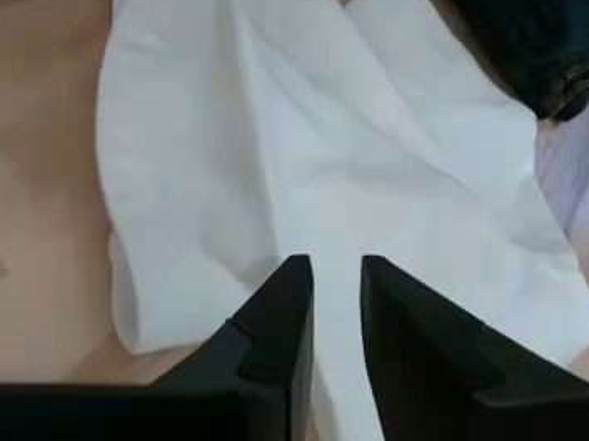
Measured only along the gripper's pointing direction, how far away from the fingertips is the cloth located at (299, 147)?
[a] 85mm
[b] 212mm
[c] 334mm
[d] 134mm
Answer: [a] 85mm
